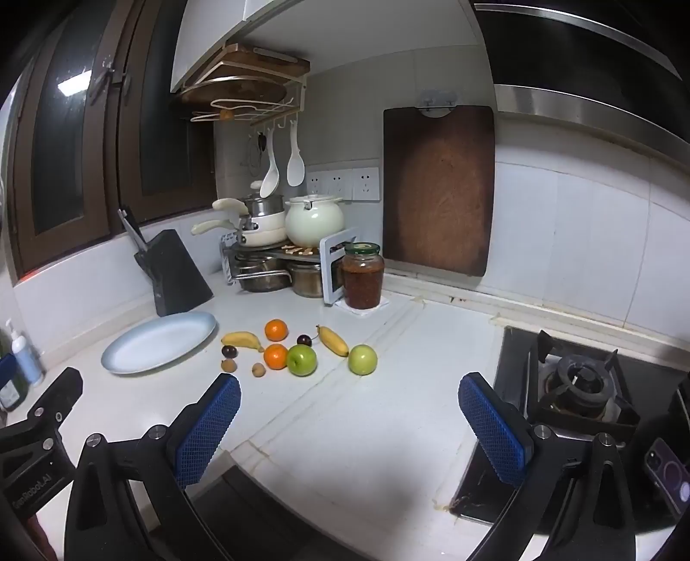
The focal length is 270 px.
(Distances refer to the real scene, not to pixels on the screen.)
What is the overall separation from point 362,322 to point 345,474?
36.3 centimetres

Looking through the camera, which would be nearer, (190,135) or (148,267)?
(148,267)

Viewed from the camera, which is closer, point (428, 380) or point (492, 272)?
point (428, 380)

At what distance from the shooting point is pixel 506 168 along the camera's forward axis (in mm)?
454

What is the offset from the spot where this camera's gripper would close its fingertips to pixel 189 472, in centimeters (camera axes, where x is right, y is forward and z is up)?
(-5.0, -7.2, -1.8)

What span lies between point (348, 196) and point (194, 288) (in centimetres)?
50.9

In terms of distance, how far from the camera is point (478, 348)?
1.550 feet

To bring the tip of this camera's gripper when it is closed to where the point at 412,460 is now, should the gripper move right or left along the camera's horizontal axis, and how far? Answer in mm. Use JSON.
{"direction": "right", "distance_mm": 76}

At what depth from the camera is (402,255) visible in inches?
25.94

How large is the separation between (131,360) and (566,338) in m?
0.986

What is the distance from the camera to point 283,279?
76.8 centimetres

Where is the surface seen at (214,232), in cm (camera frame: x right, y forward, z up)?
(-44.4, 78.5, 21.1)

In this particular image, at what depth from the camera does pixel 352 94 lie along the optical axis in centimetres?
57.8

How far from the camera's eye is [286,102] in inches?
22.65

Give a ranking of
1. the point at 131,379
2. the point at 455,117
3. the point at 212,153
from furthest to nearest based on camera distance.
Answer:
the point at 212,153 > the point at 455,117 > the point at 131,379

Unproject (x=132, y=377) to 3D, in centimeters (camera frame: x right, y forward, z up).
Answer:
(-43.7, 38.6, -16.4)

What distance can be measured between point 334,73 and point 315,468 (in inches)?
35.75

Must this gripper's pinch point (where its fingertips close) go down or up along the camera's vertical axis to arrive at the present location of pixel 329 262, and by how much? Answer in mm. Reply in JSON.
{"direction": "up", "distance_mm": 114}

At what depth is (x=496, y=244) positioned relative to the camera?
1.760 ft

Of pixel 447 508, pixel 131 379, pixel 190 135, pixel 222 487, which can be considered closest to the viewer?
pixel 447 508

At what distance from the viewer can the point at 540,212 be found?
0.447 metres

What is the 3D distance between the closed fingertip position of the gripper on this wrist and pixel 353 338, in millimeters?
407

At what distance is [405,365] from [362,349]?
0.085 metres

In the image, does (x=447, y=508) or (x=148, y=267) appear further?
(x=148, y=267)

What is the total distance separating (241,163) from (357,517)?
97.4 cm

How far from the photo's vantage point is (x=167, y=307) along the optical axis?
59.6 cm

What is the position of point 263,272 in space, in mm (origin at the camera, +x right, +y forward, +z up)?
(-238, 716, 67)
